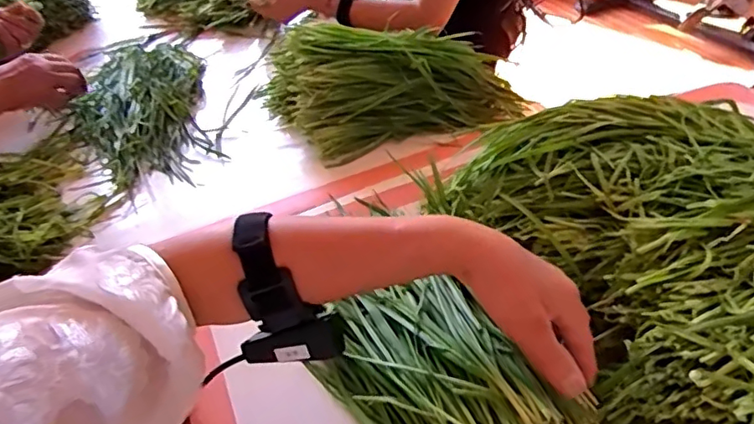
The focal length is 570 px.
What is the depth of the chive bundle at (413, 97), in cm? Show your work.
Opposite edges: (273, 115), (493, 56)
Physical span ≈ 31.4 cm
Span in pixels = √((493 - 273)² + (115 - 56)²) = 228 px
Depth = focal length × physical span / span in pixels = 570 × 31.4 / 228 = 78.5 cm
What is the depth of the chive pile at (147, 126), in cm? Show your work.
Opposite edges: (69, 105), (226, 157)
Physical span ≈ 24.6 cm
Span in pixels = √((226 - 69)² + (157 - 105)²) = 165 px
Depth = focal length × physical span / span in pixels = 570 × 24.6 / 165 = 85.0 cm
